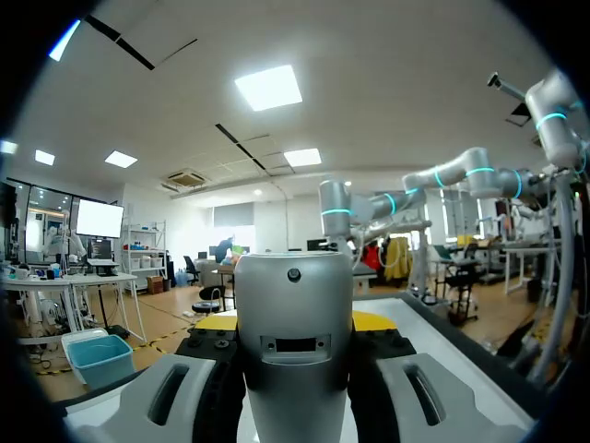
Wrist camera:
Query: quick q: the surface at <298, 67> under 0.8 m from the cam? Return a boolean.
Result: False
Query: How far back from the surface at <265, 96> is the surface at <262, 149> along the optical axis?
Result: 1.29 m.
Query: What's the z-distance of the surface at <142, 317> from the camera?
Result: 1.95 m.
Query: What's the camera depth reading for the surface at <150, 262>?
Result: 3.56 m.
